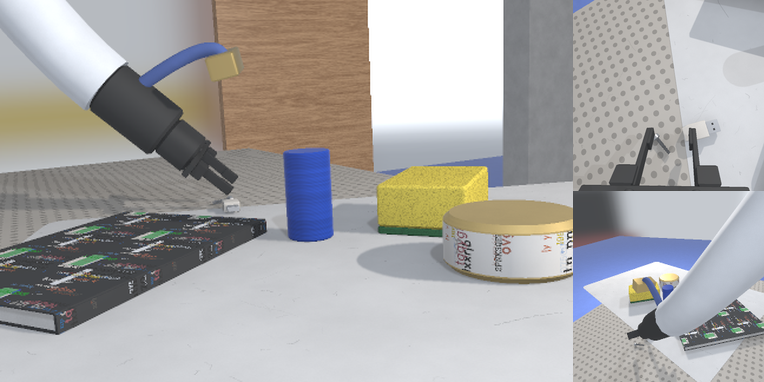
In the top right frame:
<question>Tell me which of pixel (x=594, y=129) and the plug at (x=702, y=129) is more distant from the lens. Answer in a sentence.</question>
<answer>Of pixel (x=594, y=129) and the plug at (x=702, y=129), the one sitting further away is pixel (x=594, y=129).</answer>
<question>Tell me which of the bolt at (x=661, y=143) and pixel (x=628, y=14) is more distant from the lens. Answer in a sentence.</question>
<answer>Of the bolt at (x=661, y=143) and pixel (x=628, y=14), the one sitting further away is pixel (x=628, y=14).</answer>
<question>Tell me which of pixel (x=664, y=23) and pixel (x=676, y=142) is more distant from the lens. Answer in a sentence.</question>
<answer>Of pixel (x=664, y=23) and pixel (x=676, y=142), the one sitting further away is pixel (x=664, y=23).</answer>
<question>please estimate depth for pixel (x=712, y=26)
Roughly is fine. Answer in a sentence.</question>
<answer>The picture puts pixel (x=712, y=26) at a depth of 14 cm.</answer>
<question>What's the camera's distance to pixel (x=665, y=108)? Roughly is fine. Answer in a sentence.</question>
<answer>From the lens, pixel (x=665, y=108) is about 14 cm away.</answer>
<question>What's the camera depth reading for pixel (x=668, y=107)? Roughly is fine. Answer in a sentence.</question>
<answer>From where the picture was taken, pixel (x=668, y=107) is about 14 cm away.</answer>
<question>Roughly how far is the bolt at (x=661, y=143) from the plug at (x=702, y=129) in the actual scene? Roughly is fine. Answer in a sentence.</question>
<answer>The bolt at (x=661, y=143) and the plug at (x=702, y=129) sit about 5 cm from each other.</answer>
